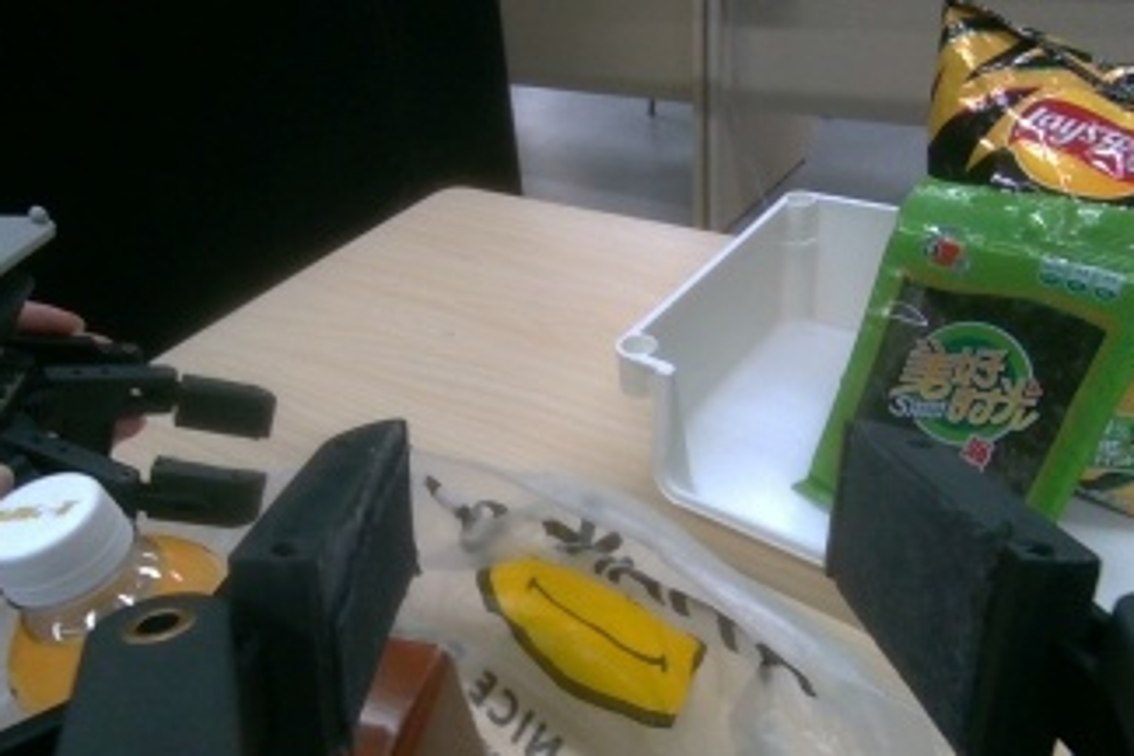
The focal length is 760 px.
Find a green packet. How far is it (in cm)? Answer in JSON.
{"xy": [1034, 285], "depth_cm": 28.7}
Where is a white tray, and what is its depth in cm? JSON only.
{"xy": [736, 351], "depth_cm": 44.7}
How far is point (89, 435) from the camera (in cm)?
31.0
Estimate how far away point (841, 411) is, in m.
0.35
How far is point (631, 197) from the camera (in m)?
2.14
